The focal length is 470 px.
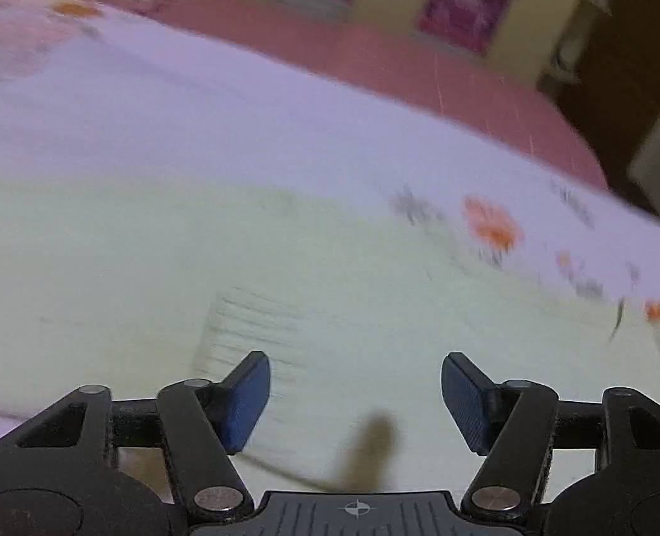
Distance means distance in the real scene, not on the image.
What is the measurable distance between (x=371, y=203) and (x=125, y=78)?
0.659ft

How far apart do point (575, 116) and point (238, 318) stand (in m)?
3.221

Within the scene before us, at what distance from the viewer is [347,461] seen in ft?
0.540

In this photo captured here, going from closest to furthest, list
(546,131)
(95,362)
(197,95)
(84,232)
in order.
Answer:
(95,362)
(84,232)
(197,95)
(546,131)

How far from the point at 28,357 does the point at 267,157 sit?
0.190 metres

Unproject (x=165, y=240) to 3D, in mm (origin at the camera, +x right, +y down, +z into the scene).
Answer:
(-78, -12, 215)

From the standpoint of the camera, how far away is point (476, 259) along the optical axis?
281mm

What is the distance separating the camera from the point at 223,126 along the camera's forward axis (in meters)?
0.299

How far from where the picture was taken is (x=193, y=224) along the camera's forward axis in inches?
8.97

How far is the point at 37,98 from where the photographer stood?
0.256 m

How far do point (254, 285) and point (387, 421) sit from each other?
84 mm

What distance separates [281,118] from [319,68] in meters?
1.009

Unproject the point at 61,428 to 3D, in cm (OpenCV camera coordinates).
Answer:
(-5.6, 3.3, 8.3)

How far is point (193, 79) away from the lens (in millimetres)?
334

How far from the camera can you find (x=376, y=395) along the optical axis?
0.624ft

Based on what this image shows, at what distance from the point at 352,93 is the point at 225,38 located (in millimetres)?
1112

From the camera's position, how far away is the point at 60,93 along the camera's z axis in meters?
0.267

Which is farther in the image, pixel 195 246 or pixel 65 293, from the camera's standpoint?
pixel 195 246

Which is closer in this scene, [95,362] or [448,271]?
[95,362]

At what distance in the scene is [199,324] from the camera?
18.9 centimetres

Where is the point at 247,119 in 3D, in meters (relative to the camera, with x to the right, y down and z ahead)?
(-0.058, -0.103, 0.316)

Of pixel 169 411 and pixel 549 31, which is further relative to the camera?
pixel 549 31

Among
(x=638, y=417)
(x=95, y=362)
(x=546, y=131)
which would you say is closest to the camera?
(x=638, y=417)
